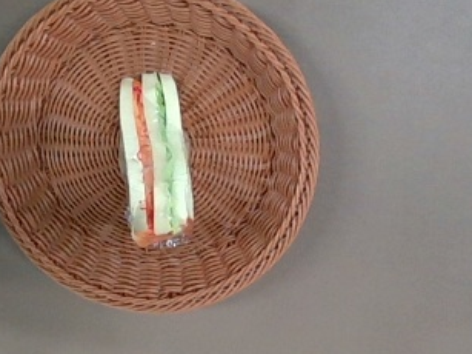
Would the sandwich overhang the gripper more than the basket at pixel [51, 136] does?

No

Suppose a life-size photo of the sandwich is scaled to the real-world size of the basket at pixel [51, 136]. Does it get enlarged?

Yes

